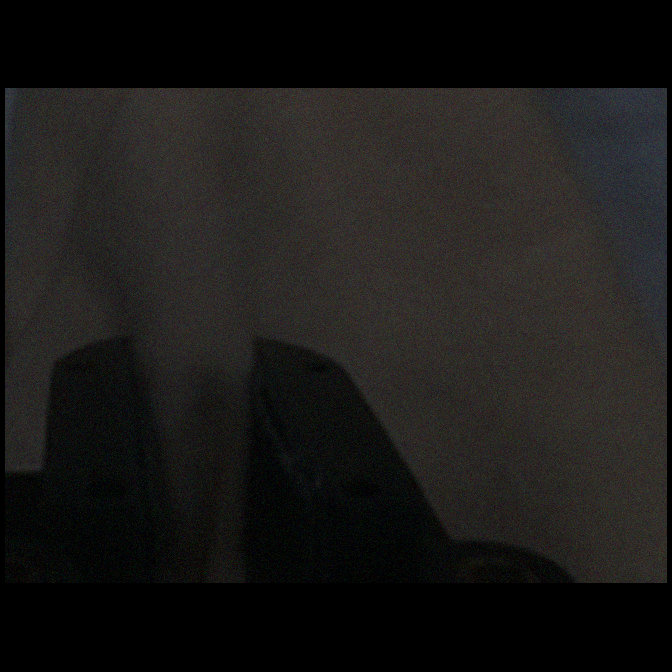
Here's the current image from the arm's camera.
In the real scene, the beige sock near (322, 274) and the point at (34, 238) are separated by 3.2 centimeters, point to point.
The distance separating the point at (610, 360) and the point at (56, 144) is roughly 5.7 centimeters.
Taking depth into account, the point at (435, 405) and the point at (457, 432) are 0.3 centimeters apart.
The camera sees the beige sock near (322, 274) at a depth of 9.4 centimeters.
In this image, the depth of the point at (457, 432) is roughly 9.4 centimeters.
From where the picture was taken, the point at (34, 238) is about 10.2 centimeters away.
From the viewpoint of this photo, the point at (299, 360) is 9.3 centimeters away.
